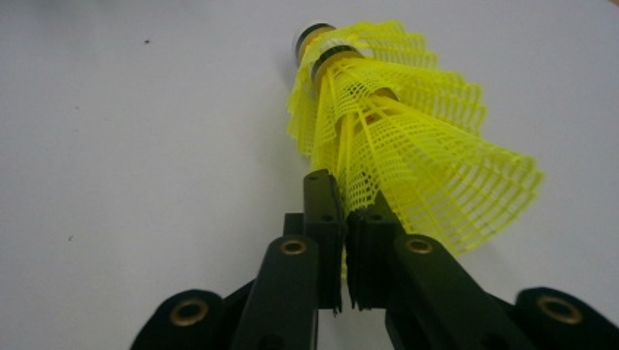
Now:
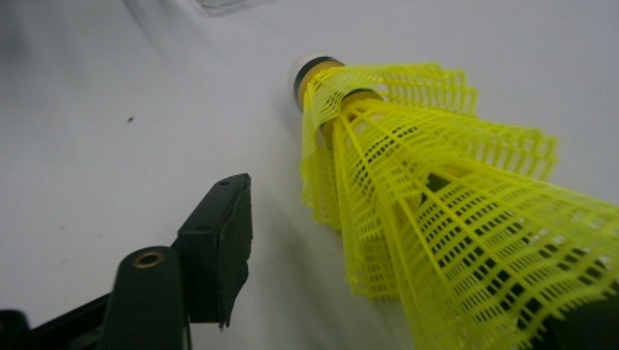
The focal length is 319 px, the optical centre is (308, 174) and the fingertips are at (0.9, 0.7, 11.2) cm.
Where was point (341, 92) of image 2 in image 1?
[328, 47]
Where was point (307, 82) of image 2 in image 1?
[307, 43]
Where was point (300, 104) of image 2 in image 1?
[298, 61]
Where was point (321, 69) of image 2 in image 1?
[319, 33]
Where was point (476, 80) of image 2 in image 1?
[440, 49]
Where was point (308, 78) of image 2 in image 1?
[308, 39]
